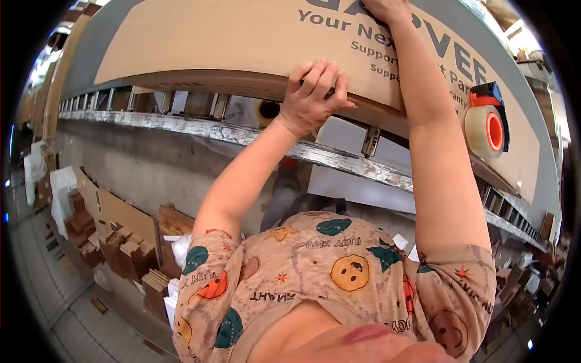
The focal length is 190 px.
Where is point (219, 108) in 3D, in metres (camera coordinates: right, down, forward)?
(-0.185, -0.212, 0.428)

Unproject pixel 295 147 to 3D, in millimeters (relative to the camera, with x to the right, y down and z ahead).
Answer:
(13, -103, 446)

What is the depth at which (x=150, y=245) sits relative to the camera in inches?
55.66

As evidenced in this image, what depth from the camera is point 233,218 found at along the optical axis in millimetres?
294

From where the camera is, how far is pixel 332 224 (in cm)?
26.5

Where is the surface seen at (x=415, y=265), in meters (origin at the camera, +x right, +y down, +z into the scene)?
(0.126, 0.077, 0.146)

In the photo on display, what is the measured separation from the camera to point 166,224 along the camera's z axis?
1367mm

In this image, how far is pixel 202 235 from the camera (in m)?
0.257

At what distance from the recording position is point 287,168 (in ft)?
4.020

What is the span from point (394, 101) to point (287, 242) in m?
0.266

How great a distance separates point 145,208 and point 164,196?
1.087ft

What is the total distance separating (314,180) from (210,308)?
951 millimetres

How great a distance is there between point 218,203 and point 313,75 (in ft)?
0.786

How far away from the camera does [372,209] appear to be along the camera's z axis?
51.17 inches

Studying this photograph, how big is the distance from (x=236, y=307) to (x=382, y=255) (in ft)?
0.559

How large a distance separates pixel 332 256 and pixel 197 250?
182mm

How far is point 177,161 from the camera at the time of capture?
1358 mm

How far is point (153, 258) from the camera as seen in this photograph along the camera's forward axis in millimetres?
1480
